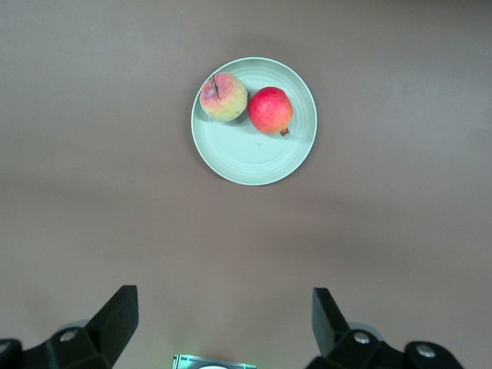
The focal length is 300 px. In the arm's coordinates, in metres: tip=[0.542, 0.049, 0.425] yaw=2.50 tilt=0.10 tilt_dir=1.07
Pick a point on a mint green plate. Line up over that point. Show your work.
Mint green plate: at (244, 155)
Where the gripper would land: (236, 169)
Gap right in the image ≈ 0.016 m
Gap up in the image ≈ 0.026 m
Image right, in the arm's axes = (cos(yaw), sin(yaw)) = (cos(2.50), sin(2.50)) = (-0.801, 0.598)
Image up, in the arm's axes = (-sin(yaw), cos(yaw)) = (-0.598, -0.801)
Move = gap right × image right + gap up × image up = 0.016 × (-0.801, 0.598) + 0.026 × (-0.598, -0.801) = (-0.028, -0.011) m
Goal = tip + move = (0.542, 0.049) + (-0.028, -0.011) = (0.514, 0.038) m
Distance to move = √((-0.028)² + (-0.011)²) = 0.030 m
Lined up already (within 0.02 m)? 0.030 ≥ 0.02, so no
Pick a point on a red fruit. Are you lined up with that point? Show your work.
Red fruit: at (270, 111)
Where the gripper would land: (236, 169)
Gap right in the image ≈ 0.058 m
Gap up in the image ≈ 0.106 m
Image right, in the arm's axes = (cos(yaw), sin(yaw)) = (cos(2.50), sin(2.50)) = (-0.801, 0.598)
Image up, in the arm's axes = (-sin(yaw), cos(yaw)) = (-0.598, -0.801)
Move = gap right × image right + gap up × image up = 0.058 × (-0.801, 0.598) + 0.106 × (-0.598, -0.801) = (-0.110, -0.050) m
Goal = tip + move = (0.542, 0.049) + (-0.110, -0.050) = (0.432, -0.001) m
Distance to move = √((-0.110)² + (-0.050)²) = 0.121 m
Lined up (within 0.02 m)? 0.121 ≥ 0.02, so no
